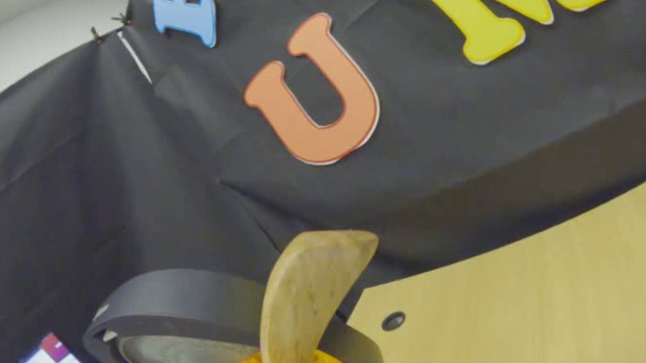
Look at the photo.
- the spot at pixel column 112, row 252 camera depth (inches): 31.6
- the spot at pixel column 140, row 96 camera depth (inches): 36.8
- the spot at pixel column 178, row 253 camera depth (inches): 33.7
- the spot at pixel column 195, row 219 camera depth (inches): 35.1
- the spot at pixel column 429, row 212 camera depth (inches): 25.2
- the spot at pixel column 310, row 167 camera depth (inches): 29.9
